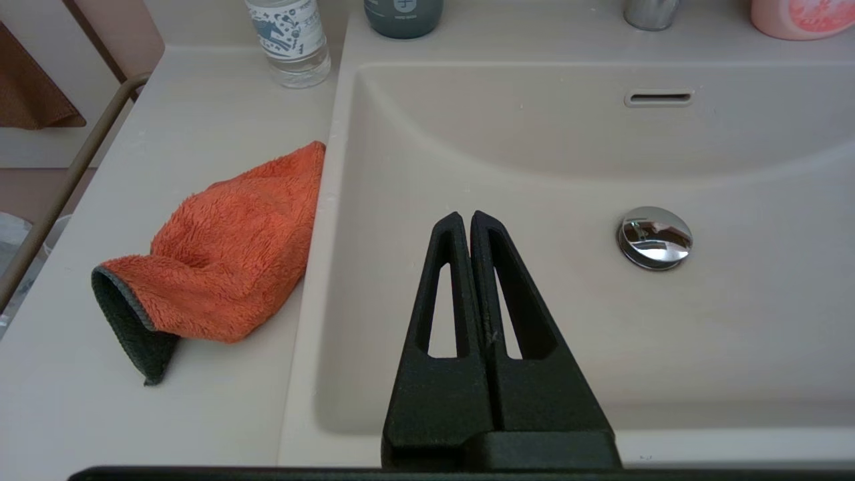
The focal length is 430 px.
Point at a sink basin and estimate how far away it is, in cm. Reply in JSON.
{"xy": [534, 168], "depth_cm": 47.9}
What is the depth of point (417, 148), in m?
0.480
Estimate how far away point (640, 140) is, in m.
0.481
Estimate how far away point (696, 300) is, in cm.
38.0
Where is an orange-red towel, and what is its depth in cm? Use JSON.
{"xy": [227, 248], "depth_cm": 35.2}
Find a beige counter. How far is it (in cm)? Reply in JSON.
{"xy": [134, 173], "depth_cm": 46.0}
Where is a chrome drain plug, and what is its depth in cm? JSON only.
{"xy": [654, 236], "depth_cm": 41.2}
